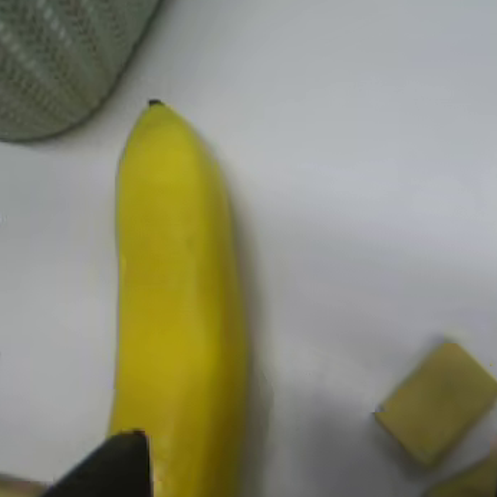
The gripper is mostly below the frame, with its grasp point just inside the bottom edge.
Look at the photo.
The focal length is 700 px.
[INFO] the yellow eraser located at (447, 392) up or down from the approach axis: down
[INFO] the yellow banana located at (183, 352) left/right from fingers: left by 3.4 cm
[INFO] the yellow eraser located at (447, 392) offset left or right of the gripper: right by 3.7 cm
